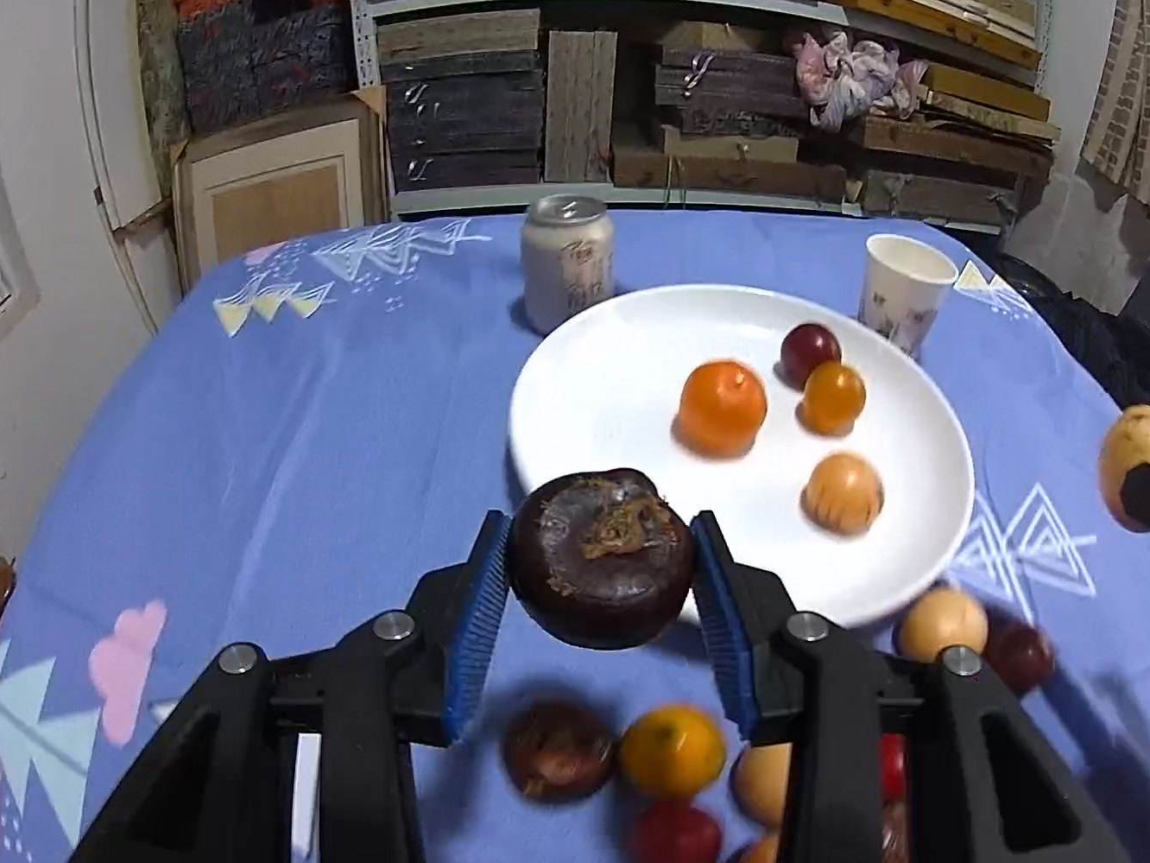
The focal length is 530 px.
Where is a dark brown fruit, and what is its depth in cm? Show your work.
Pixel: (598, 557)
Opposite edges: (507, 558), (693, 558)
Size in pixels = 693 - 507 = 186 px
True size ≈ 3.9 cm
Depth = focal length × true size / size in pixels = 530 × 3.9 / 186 = 11.1 cm
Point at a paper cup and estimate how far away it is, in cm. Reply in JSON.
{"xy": [910, 276], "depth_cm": 29.8}
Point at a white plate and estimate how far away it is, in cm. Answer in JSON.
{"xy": [594, 401], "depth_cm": 30.7}
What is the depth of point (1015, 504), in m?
0.249
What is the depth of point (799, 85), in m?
1.067
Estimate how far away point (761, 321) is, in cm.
36.0
